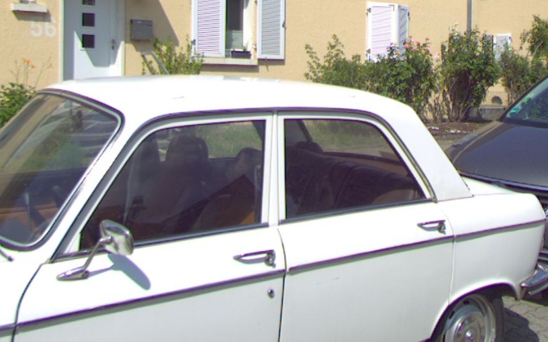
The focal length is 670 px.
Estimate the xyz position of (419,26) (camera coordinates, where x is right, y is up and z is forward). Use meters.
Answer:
(3.51, 3.34, 15.58)

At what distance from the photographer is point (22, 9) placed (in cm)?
1032

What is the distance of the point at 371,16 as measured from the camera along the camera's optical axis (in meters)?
14.5

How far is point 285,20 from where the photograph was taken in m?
13.2

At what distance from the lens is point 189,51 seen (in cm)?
1177

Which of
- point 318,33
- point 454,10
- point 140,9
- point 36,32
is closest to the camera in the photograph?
point 36,32

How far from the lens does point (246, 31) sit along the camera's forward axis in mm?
12984

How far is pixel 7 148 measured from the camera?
122 inches

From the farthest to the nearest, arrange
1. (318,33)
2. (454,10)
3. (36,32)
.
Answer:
1. (454,10)
2. (318,33)
3. (36,32)

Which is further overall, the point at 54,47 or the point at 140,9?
the point at 140,9

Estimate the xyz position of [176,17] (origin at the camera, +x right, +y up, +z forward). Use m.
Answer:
(-1.74, 2.65, 11.90)

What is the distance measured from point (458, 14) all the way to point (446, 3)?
19.8 inches

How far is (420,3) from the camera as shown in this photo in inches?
610

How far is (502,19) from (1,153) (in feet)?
79.3

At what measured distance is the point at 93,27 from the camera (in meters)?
11.3

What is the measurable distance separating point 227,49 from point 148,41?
5.47 ft

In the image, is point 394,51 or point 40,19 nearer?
point 40,19

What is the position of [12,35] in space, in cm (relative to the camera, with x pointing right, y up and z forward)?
(-399, 200, 1034)

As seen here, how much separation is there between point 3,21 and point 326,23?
6.43 meters

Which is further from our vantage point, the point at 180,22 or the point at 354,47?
the point at 354,47

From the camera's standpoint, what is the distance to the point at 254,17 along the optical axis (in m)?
12.8

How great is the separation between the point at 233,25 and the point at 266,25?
70 centimetres

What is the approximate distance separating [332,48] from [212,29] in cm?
300
